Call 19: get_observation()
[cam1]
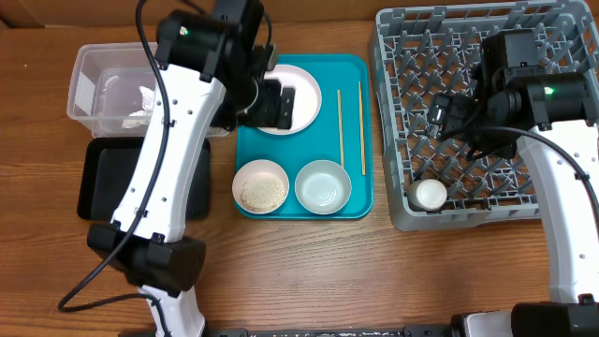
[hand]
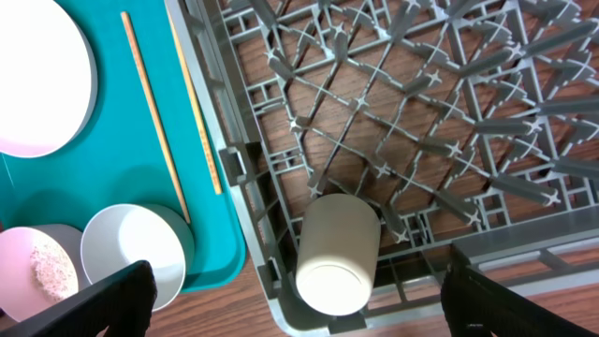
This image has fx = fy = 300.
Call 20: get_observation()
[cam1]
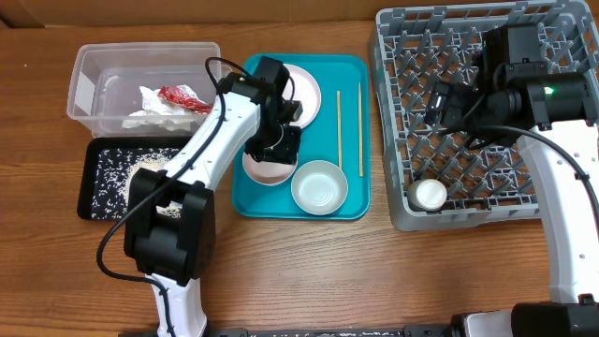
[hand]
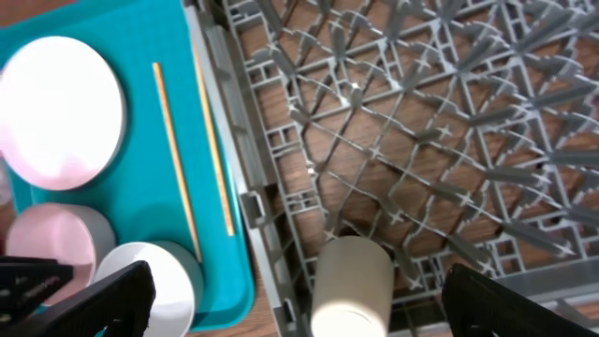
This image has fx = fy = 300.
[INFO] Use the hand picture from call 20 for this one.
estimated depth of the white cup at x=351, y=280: 0.234 meters
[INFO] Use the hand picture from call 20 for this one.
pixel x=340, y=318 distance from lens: 0.220 meters
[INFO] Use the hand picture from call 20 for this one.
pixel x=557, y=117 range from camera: 0.275 meters
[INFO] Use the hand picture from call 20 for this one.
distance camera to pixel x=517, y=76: 0.283 meters
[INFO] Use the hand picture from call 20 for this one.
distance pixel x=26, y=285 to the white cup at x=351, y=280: 0.290 meters
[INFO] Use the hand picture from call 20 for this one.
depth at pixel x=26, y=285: 0.273 meters
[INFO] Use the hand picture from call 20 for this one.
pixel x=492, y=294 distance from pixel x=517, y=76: 0.289 meters
